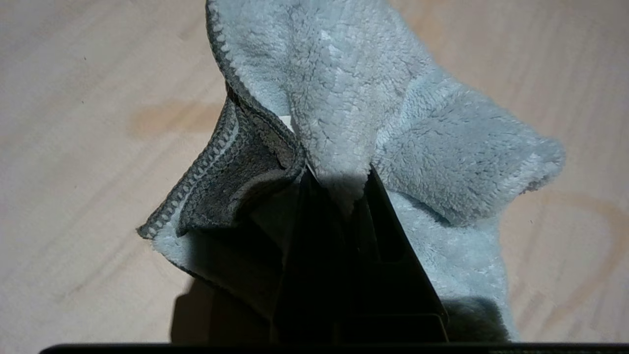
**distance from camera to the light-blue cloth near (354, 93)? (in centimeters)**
10.6 cm.

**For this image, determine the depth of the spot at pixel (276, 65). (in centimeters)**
11.4 cm.

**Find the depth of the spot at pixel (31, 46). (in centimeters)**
13.3 cm.

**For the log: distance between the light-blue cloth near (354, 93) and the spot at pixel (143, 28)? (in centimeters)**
10.0 cm.

